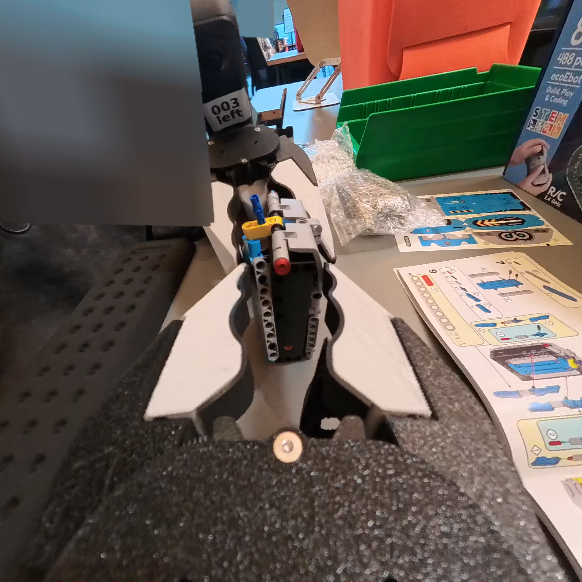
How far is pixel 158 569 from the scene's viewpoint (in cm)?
3.7

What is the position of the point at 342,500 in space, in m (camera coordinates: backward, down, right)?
(-0.044, 0.038, 0.009)

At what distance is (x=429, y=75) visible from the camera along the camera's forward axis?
456 mm

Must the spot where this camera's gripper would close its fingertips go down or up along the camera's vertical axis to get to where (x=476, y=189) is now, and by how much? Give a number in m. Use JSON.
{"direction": "up", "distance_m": 0.131}

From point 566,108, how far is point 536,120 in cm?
3.8

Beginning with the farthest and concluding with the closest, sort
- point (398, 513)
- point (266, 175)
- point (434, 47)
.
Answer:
point (434, 47) > point (266, 175) > point (398, 513)

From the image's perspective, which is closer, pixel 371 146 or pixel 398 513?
pixel 398 513

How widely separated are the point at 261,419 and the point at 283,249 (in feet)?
0.42

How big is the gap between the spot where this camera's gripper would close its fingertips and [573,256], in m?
0.29

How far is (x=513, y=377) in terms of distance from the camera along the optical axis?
6.11 inches

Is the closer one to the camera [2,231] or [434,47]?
[2,231]

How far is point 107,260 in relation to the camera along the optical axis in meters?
0.31

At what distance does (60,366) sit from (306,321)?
217 millimetres

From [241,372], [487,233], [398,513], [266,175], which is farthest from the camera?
[487,233]

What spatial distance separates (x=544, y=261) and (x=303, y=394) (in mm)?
271

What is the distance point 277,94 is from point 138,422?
5.118 ft

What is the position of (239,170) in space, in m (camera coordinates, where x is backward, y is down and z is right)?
(-0.208, -0.103, -0.044)

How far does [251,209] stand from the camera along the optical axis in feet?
0.66

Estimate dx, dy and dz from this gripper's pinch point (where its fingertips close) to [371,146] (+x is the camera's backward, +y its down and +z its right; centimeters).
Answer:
(-20.5, -19.6, 11.9)

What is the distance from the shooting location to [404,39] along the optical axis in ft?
1.42

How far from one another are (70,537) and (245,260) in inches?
4.95

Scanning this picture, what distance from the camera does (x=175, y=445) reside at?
0.182 feet

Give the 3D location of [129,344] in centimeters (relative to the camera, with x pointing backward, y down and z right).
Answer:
(-22.1, 4.8, -14.6)

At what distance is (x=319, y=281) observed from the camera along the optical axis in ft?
0.45

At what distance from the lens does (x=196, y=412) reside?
0.06 meters

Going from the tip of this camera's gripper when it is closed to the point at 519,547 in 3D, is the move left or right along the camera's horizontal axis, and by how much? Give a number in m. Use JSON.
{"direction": "right", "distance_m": 0.040}

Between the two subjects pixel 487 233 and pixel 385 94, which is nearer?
pixel 487 233
